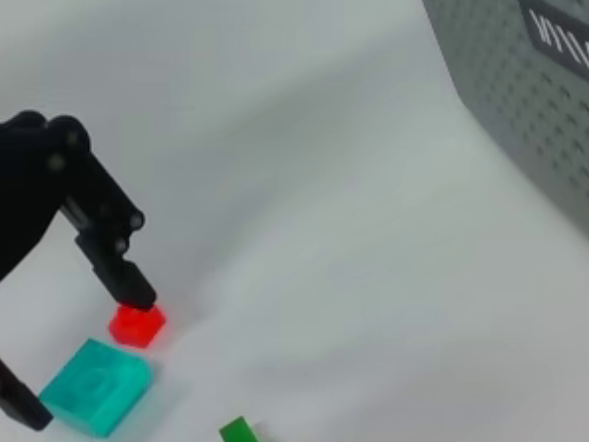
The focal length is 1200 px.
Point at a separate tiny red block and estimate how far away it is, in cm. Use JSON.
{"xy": [134, 329], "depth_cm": 44.9}
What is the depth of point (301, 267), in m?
0.452
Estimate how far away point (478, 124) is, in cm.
47.6
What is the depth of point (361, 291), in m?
0.430
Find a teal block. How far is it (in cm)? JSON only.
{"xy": [100, 385], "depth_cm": 43.2}
